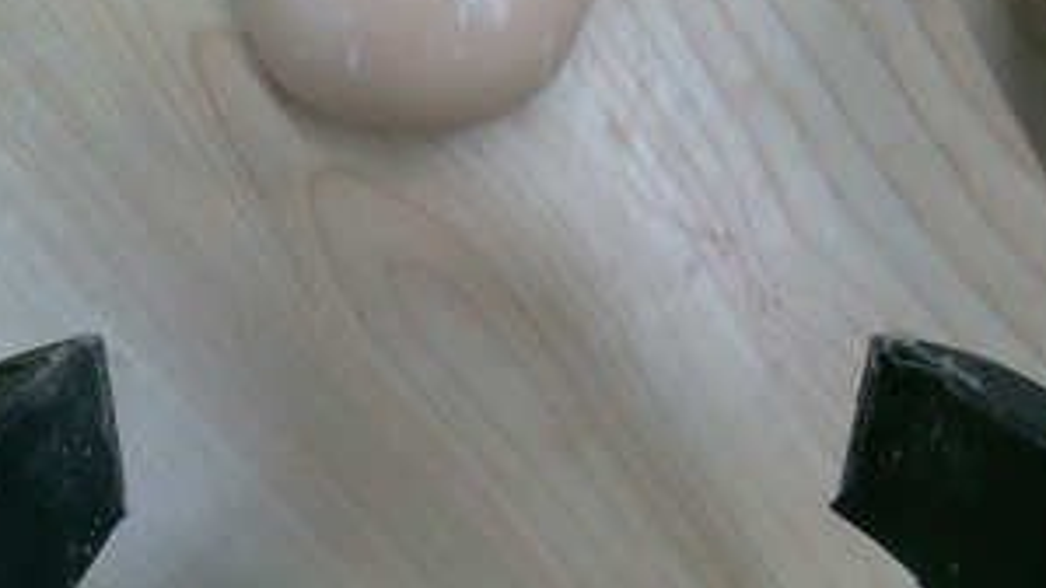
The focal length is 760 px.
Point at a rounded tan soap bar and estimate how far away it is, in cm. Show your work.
Position in the image: (411, 15)
Opposite edges: (250, 24), (578, 24)
Apparent size = 578 − 250 = 328 px
Real size ≈ 5.1 cm
Distance = focal length × real size ÷ apparent size = 760 × 5.1 ÷ 328 = 11.8 cm
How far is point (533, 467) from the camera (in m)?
0.15
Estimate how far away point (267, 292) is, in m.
0.14
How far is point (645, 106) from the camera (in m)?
0.14
